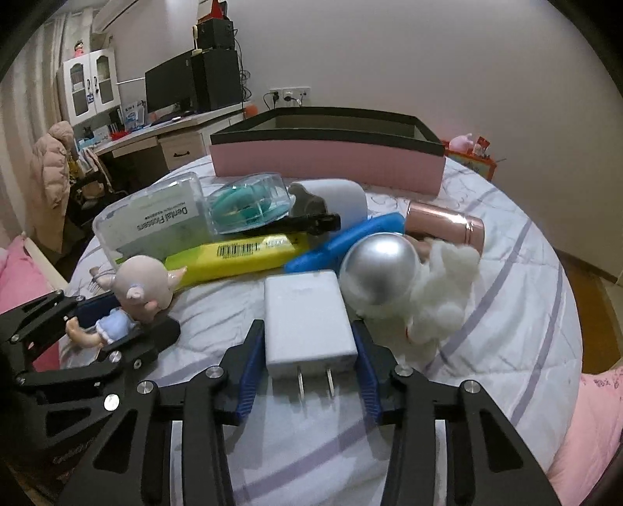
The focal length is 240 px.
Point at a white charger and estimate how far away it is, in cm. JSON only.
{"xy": [308, 331], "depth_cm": 8.8}
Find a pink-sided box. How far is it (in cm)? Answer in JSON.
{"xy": [379, 148], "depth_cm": 21.4}
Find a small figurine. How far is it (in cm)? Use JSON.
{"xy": [143, 285], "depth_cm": 10.2}
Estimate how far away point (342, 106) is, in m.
1.11
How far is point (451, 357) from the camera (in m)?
0.10
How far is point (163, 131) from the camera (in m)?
0.91
